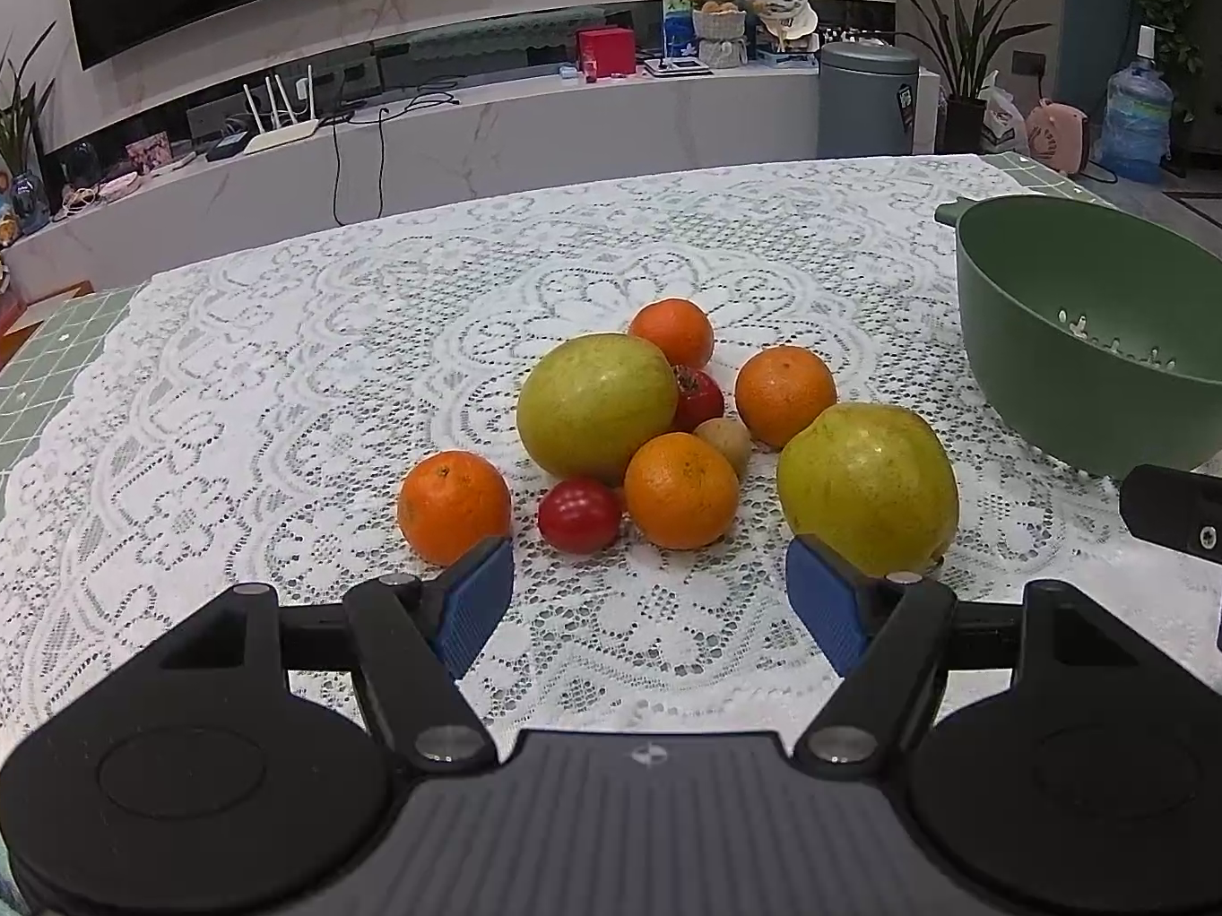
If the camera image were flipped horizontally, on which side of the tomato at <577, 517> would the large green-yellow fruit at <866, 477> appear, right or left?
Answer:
Left
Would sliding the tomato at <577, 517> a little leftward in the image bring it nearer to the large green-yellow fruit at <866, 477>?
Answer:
No
